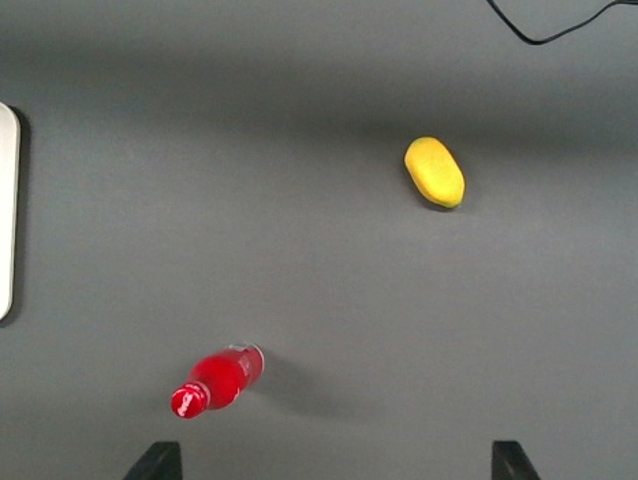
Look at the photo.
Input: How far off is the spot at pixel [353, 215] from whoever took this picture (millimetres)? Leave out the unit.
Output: 636
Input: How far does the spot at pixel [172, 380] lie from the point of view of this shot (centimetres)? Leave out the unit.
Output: 66
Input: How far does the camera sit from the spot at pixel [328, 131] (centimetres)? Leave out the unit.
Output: 64
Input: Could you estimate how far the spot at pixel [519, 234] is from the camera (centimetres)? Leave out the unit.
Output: 61
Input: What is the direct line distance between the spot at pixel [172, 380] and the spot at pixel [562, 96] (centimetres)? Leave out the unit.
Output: 57
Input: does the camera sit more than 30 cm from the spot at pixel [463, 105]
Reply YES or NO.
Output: YES
